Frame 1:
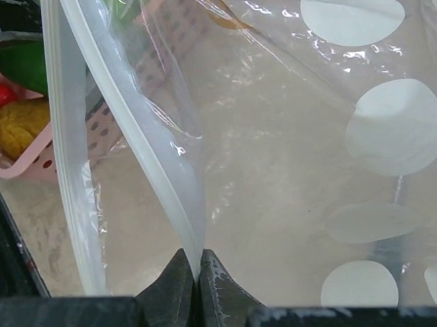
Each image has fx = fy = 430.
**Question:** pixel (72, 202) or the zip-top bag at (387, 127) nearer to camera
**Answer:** Pixel (72, 202)

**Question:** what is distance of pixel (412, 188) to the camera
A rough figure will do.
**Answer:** 28 cm

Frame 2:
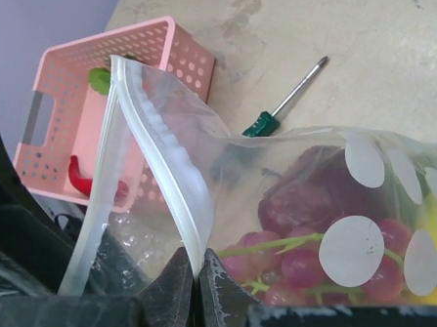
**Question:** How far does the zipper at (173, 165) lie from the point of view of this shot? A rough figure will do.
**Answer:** 14 cm

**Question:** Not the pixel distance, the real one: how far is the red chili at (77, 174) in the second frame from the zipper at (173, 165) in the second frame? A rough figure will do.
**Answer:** 53 cm

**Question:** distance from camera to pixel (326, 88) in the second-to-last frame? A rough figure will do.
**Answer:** 31 cm

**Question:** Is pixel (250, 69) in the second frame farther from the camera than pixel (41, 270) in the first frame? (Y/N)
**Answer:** Y

